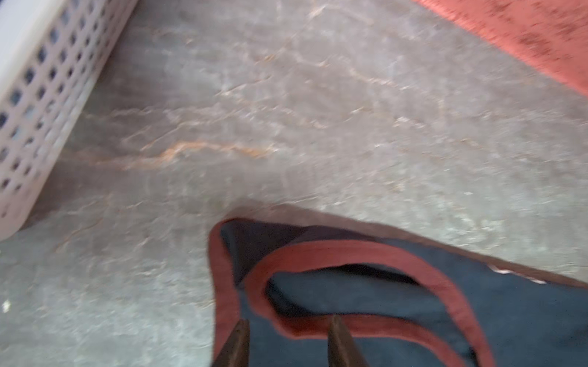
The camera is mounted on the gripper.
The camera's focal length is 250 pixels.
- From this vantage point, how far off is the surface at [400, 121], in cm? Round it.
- 26 cm, roughly.
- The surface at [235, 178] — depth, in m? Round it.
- 0.20 m, roughly.
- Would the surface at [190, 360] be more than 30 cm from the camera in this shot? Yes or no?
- No.
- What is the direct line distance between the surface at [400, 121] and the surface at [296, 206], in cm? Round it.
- Around 14 cm, point to point.
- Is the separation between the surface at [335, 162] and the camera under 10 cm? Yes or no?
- No.
